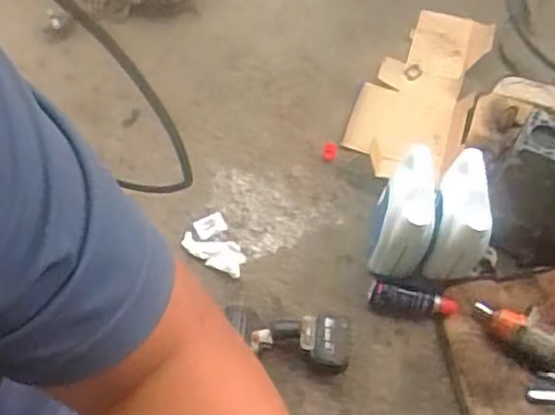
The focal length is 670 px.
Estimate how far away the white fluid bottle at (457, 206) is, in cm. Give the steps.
Opposite edges: (478, 149), (450, 279)
Physical size: about 28.5 cm
Size in the image = sqrt((478 - 450)^2 + (279 - 149)^2) = 133 px
Depth = focal length * physical size / size in the image = 670 * 28.5 / 133 = 143.6 cm
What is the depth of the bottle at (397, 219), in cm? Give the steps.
Opposite edges: (414, 144), (395, 279)
Physical size: about 29.9 cm
Size in the image = sqrt((414 - 395)^2 + (279 - 144)^2) = 136 px
Depth = focal length * physical size / size in the image = 670 * 29.9 / 136 = 147.3 cm
